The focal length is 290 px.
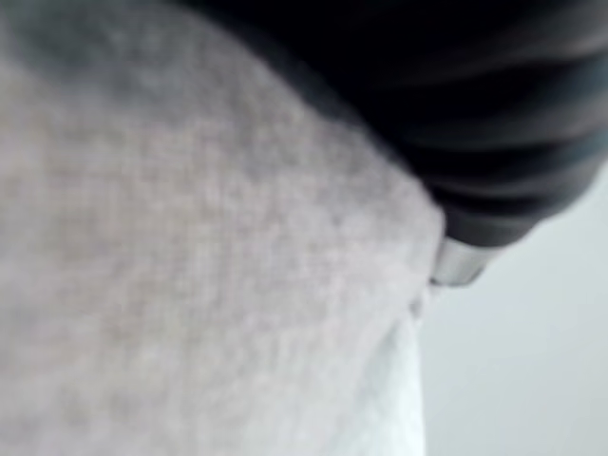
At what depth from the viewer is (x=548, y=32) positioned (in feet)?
0.189

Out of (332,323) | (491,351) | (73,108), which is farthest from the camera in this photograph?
(491,351)

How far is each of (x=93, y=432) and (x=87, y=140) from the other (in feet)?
0.127

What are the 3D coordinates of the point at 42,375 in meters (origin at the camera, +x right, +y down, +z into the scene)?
(-0.033, 0.017, 0.035)

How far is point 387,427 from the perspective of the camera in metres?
0.080

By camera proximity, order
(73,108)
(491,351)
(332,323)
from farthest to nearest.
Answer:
(491,351), (332,323), (73,108)

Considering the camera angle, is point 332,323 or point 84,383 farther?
point 332,323

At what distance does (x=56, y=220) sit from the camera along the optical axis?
0.120 feet

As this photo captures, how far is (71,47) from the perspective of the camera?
0.037 metres

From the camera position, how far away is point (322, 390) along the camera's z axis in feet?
0.214

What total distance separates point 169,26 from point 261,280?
0.041 m

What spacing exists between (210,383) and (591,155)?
0.268 feet

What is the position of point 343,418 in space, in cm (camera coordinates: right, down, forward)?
(0.8, 4.8, 7.7)

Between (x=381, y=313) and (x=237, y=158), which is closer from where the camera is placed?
(x=237, y=158)

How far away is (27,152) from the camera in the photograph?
0.035 meters

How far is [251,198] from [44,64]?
3.1cm

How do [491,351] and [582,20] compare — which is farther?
[491,351]

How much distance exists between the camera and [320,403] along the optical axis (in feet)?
0.218

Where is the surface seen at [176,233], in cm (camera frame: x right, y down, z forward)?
(-2.1, -0.1, 4.4)

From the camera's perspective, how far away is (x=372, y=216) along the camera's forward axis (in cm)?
6.2

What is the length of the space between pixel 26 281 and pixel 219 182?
27mm

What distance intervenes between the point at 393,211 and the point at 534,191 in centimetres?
2.9

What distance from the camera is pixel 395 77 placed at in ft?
0.166
